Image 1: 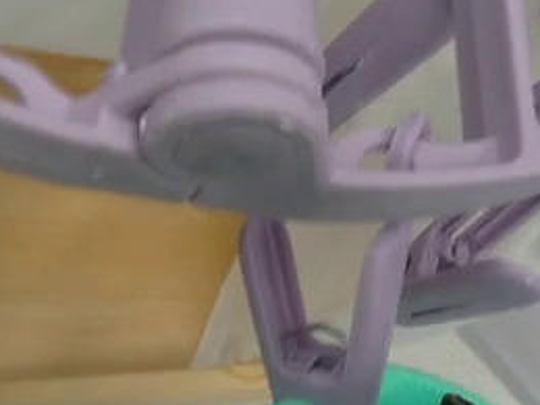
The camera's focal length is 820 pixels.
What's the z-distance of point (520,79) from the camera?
5.4 inches
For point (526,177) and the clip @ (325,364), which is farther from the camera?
the clip @ (325,364)
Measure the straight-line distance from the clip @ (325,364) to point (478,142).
2.1 inches
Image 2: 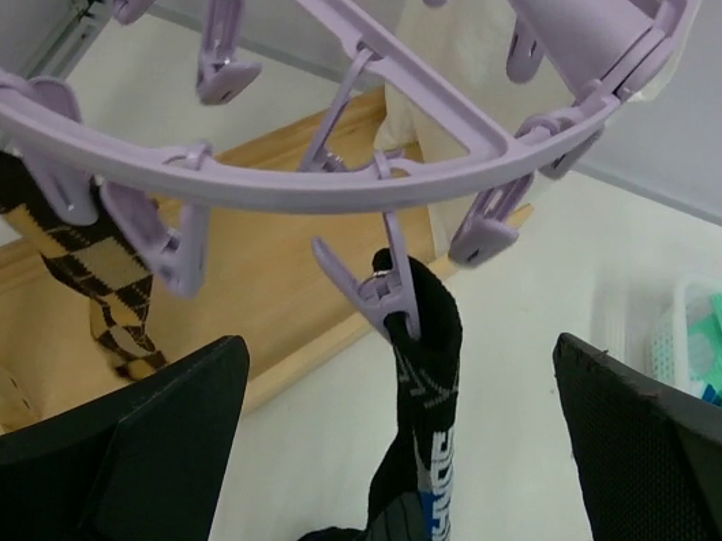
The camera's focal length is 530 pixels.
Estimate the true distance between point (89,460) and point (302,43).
28.1 inches
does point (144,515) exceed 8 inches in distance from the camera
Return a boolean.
false
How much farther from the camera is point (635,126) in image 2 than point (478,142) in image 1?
21.9 inches
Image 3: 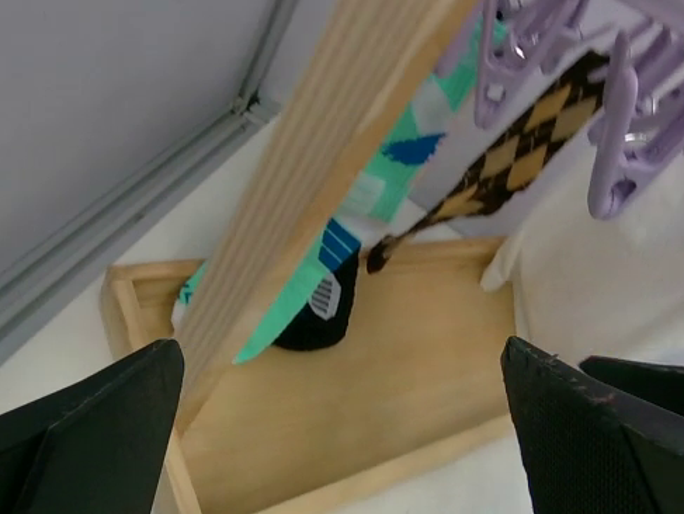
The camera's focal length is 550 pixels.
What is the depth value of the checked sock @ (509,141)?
20.2 inches
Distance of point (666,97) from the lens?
8.3 inches
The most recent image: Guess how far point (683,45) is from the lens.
7.7 inches
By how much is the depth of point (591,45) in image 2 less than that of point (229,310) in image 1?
14.5 inches
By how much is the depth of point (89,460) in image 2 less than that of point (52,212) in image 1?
18.3 inches
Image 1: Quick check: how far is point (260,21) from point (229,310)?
18.4 inches
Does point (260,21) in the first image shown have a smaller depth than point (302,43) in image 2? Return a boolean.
true
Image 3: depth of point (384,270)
25.7 inches
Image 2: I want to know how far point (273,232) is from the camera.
23.2 inches
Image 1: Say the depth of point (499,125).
5.3 inches
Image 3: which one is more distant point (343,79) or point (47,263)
point (47,263)
